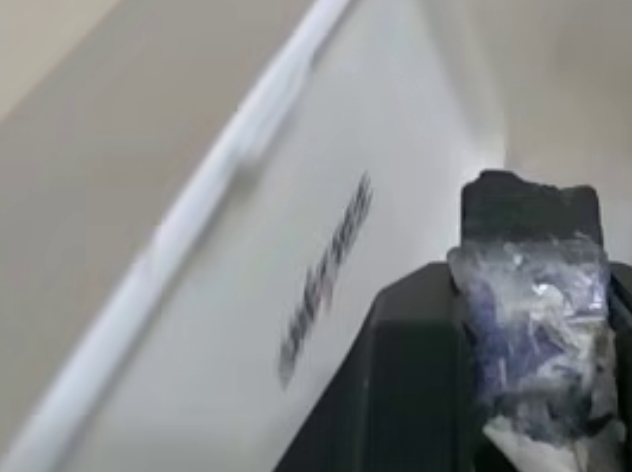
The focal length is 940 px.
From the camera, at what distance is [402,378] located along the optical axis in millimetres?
70

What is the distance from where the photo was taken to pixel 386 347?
73 mm

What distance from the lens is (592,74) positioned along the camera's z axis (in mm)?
347

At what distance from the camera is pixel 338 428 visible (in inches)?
2.71

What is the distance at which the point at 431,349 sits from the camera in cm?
7.2

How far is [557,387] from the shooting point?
77 mm

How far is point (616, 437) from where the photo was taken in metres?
0.075

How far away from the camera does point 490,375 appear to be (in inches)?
3.09

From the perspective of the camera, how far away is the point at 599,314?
8.1cm
